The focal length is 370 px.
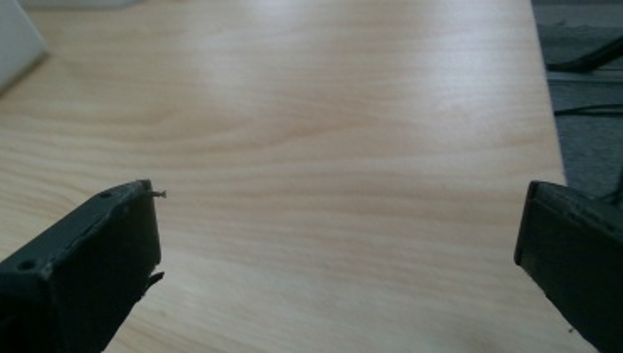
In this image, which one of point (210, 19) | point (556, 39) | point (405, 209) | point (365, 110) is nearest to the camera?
point (405, 209)

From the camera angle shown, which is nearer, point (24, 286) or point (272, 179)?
point (24, 286)

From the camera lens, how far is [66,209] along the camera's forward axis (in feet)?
0.576

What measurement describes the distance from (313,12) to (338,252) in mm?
201

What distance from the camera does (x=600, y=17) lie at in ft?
3.924

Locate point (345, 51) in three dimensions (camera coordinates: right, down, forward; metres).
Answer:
(0.021, -0.079, 0.230)

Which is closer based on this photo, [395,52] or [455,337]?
[455,337]

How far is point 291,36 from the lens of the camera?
0.253m

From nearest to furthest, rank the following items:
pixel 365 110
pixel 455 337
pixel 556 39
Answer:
pixel 455 337, pixel 365 110, pixel 556 39

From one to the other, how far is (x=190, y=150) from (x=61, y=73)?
0.534ft

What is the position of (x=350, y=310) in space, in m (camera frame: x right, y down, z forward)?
(0.013, 0.045, 0.124)

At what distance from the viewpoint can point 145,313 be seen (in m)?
0.134

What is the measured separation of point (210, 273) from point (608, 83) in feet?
4.287

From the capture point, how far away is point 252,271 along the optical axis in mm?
139

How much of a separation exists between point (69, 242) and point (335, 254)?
0.093 meters

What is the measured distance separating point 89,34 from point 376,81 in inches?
10.25

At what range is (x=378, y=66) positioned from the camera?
0.214m

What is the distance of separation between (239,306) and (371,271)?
49 mm

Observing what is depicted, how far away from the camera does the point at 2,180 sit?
197 mm

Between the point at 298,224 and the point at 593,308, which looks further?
the point at 298,224

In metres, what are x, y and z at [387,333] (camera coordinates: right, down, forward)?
(0.024, 0.050, 0.117)

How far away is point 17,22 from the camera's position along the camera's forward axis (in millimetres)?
263

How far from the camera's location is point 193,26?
28.7cm
